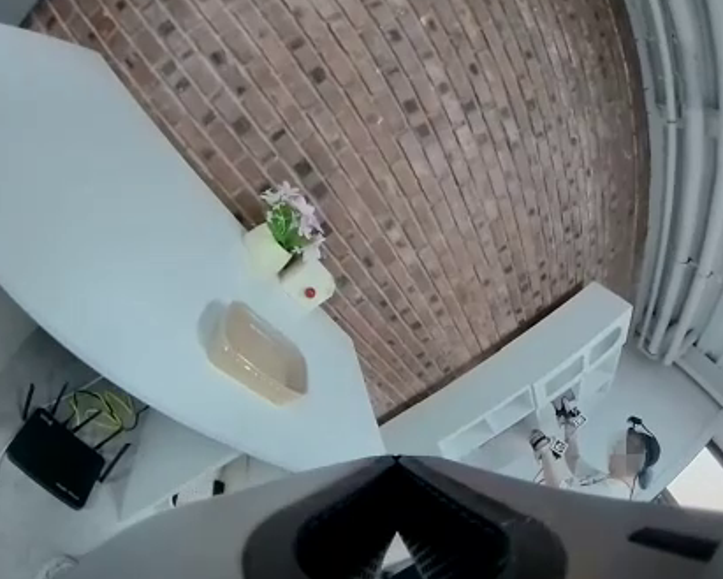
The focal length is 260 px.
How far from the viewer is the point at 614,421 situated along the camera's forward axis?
1.230 metres

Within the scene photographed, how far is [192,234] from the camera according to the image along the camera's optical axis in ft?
1.515

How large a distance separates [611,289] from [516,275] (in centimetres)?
87.0

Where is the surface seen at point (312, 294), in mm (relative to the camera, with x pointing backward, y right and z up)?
(-679, -126, -12)

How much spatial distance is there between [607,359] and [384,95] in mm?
1571

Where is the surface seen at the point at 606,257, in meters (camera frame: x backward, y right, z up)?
(-1.062, 1.267, 0.212)

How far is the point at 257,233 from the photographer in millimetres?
631

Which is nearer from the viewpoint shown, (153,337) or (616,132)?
(153,337)

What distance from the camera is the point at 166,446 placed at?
40.7 centimetres

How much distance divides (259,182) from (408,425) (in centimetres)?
110.3

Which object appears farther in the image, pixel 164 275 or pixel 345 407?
pixel 345 407

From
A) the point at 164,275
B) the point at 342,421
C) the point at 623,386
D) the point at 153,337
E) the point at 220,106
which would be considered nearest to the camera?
the point at 153,337

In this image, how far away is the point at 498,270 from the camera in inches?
37.88

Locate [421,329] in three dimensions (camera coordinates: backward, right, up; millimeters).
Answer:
(-1025, 236, -160)

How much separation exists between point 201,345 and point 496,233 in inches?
36.91

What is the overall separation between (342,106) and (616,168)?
1179 mm

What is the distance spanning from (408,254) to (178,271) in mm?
660

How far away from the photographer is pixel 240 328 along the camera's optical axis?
381mm

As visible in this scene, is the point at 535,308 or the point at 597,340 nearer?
the point at 597,340

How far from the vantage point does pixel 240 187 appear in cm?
67.7

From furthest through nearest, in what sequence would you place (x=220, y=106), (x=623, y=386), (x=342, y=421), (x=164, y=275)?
(x=623, y=386)
(x=220, y=106)
(x=342, y=421)
(x=164, y=275)

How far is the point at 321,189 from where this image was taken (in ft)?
2.377

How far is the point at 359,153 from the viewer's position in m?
0.698
